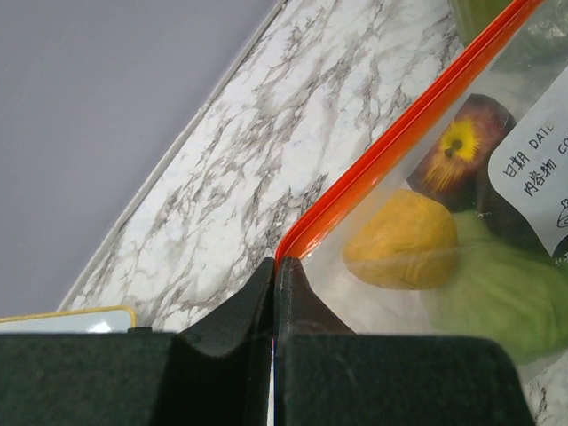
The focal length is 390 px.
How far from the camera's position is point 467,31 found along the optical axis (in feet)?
1.318

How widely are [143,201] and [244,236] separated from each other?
0.884 ft

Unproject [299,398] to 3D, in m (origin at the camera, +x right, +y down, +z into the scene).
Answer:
(0.001, 0.015, 0.031)

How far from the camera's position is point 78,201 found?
67.0cm

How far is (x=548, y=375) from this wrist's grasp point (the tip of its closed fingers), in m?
0.275

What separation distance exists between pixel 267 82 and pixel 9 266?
1.710ft

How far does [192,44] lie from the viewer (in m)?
0.705

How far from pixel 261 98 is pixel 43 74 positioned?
32.4 cm

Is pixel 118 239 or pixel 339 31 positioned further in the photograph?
pixel 118 239

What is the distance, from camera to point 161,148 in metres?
0.734

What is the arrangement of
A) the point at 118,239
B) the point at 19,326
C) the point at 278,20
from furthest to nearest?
the point at 278,20
the point at 118,239
the point at 19,326

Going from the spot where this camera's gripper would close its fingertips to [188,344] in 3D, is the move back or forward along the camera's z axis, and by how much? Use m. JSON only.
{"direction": "back", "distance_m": 0.109}

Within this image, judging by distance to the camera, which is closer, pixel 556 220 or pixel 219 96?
pixel 556 220

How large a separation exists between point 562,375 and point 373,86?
0.397 meters

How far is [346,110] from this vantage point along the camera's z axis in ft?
1.751

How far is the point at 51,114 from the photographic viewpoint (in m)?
0.595

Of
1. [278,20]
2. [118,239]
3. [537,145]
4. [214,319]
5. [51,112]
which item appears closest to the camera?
[214,319]

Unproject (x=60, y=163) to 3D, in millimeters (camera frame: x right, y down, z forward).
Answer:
(-360, -80, 631)

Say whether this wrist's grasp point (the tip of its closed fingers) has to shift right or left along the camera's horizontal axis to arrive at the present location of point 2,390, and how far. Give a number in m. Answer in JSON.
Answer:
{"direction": "left", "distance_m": 0.021}

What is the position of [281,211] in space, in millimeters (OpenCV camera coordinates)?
(-2, -2, 513)

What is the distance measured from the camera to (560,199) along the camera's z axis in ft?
0.564

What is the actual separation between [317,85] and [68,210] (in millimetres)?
466

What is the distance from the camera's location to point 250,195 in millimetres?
558

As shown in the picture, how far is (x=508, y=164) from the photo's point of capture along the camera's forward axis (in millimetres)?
172

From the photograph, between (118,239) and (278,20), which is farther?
(278,20)

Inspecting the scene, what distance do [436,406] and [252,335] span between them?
0.054 metres

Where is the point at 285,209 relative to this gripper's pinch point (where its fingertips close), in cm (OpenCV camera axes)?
(0.4, -2.4, 36.1)
